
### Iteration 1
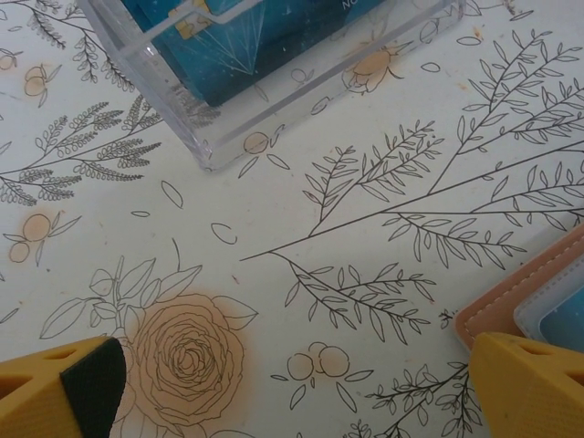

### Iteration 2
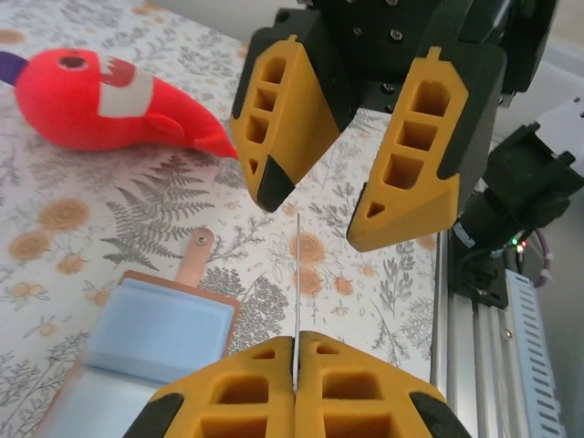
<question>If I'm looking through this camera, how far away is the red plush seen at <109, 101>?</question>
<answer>332 millimetres</answer>
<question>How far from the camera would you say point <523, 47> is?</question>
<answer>123 millimetres</answer>
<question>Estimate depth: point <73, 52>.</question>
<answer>342 millimetres</answer>
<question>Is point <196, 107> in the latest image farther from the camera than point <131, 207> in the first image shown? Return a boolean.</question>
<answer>True</answer>
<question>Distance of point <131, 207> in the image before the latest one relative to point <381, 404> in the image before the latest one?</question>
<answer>106 millimetres</answer>
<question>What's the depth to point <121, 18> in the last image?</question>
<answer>593 millimetres</answer>
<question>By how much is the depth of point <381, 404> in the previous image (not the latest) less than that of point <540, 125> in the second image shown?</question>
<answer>244 millimetres</answer>
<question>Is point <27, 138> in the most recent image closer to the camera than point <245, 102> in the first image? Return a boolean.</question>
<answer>False</answer>
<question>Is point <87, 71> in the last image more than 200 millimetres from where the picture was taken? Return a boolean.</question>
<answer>True</answer>
